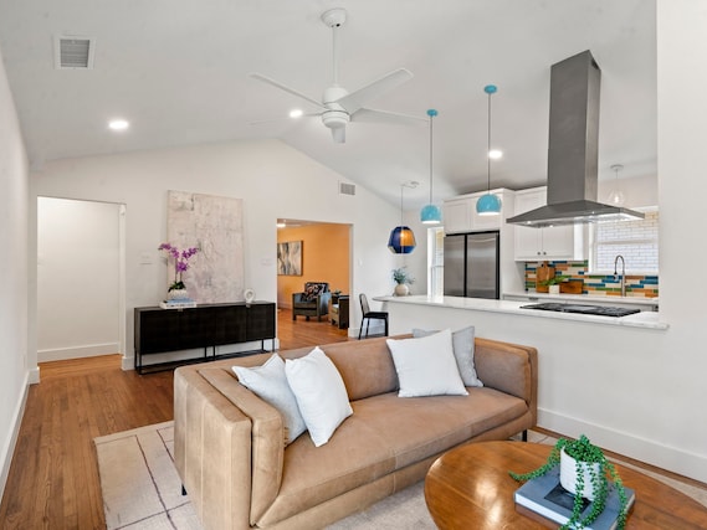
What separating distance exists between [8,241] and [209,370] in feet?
6.11

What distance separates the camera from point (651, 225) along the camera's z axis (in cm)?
512

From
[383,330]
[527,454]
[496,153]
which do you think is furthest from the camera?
[383,330]

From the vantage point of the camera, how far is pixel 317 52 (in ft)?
10.7

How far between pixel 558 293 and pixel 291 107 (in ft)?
14.2

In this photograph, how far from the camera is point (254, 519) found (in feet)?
5.32

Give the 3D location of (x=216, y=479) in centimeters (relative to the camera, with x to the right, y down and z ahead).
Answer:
(-57, 90, 168)

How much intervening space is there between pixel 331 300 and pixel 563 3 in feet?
22.3

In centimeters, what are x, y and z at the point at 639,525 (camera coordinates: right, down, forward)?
(98, 89, 140)

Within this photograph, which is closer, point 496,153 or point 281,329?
point 496,153

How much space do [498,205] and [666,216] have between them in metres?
1.40

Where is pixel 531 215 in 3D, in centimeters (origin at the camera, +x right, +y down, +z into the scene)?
(160, -45, 369)

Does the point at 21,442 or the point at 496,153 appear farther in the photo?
the point at 496,153

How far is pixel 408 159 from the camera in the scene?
6061 mm

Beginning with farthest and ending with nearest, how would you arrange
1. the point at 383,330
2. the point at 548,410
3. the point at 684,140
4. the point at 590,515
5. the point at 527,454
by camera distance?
the point at 383,330
the point at 548,410
the point at 684,140
the point at 527,454
the point at 590,515

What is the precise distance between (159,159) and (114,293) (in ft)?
6.95

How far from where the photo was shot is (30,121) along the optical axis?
3.24m

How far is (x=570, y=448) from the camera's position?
59.7 inches

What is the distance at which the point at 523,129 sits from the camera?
467cm

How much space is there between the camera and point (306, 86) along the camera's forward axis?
385cm

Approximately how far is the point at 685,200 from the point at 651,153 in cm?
257

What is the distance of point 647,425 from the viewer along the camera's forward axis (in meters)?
2.78

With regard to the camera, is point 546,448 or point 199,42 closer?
point 546,448
